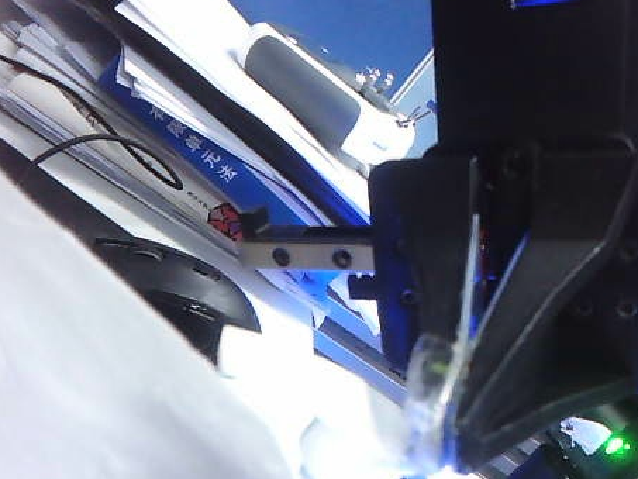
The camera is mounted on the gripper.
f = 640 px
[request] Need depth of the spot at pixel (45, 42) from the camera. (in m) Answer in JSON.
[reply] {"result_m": 0.476}
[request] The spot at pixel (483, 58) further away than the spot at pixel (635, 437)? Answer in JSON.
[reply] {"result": false}
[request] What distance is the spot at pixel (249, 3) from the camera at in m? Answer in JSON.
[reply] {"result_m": 0.671}
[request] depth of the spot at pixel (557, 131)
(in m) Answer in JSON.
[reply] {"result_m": 0.168}
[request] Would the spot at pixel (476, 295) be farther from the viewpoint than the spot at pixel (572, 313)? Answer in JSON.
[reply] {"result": false}
